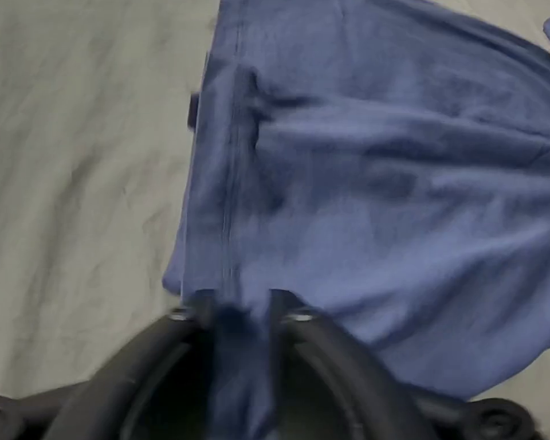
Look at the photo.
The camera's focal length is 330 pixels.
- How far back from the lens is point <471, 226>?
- 17.8 cm
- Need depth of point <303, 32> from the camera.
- 21.7 cm
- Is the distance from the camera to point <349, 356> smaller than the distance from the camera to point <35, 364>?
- yes
